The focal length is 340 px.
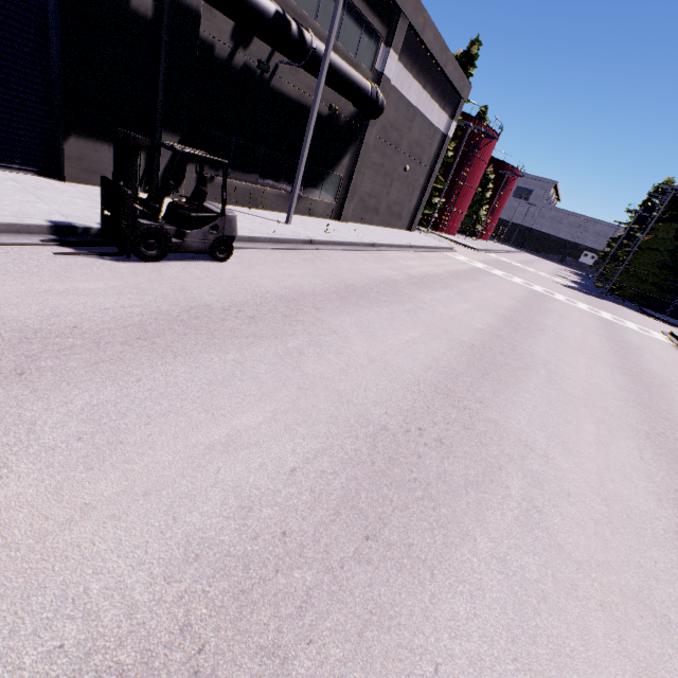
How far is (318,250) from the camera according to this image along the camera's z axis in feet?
41.8

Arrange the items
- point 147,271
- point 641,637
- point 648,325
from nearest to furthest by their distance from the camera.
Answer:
1. point 641,637
2. point 147,271
3. point 648,325

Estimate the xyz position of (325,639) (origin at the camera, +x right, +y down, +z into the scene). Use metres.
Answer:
(-0.09, 1.99, 2.25)

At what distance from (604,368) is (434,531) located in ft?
33.0

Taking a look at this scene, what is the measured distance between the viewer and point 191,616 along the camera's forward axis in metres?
2.15

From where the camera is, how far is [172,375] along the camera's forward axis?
13.4 ft

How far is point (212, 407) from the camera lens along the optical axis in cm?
383

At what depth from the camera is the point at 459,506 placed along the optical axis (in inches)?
143

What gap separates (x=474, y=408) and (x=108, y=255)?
7.20 m

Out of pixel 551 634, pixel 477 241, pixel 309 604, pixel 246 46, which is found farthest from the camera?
pixel 477 241

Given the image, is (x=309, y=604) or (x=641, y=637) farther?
(x=641, y=637)

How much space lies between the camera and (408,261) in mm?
16828

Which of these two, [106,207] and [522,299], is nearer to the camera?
[106,207]

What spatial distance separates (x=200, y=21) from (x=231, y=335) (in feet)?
34.7

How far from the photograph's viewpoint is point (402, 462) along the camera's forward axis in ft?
13.0

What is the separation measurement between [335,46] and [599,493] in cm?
1778

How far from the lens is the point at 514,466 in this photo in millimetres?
4551

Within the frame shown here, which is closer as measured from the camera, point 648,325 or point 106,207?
point 106,207

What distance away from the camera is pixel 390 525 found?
10.4 ft

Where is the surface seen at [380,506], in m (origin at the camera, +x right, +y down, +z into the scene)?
(0.41, 1.64, 3.32)

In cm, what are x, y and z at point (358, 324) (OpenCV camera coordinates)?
(43, -31, 737)

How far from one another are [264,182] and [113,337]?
12.5m

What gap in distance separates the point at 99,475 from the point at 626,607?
4.85 metres
